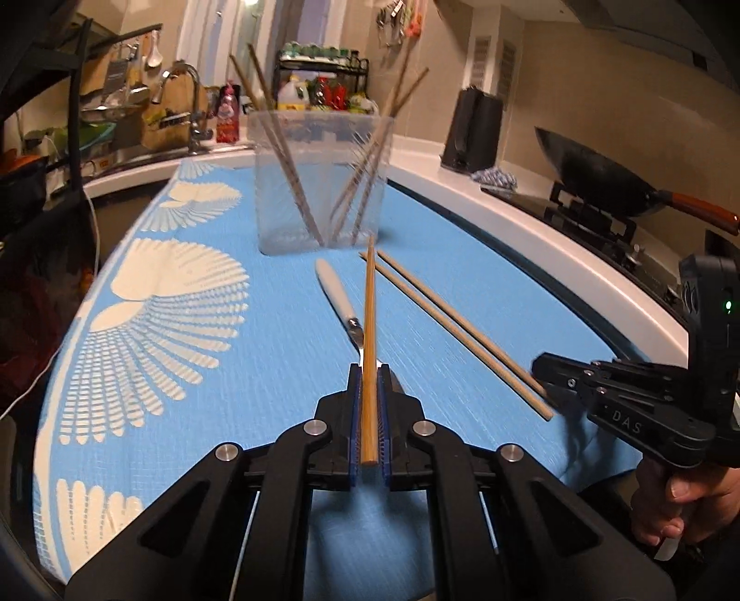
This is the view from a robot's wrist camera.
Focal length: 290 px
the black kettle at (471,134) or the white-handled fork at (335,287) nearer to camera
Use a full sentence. Of the white-handled fork at (335,287) and the black kettle at (471,134), the one nearer the lens is the white-handled fork.
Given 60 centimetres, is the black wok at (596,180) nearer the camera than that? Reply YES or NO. YES
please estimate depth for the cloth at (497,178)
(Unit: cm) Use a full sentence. The z-distance from the camera to the cloth at (497,178) is 61.3 centimetres.
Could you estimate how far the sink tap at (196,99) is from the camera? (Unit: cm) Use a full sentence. From where the picture was taken, the sink tap at (196,99) is about 72.9 centimetres away.
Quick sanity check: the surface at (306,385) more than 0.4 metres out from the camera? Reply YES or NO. NO
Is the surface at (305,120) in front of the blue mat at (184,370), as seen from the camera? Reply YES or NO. NO
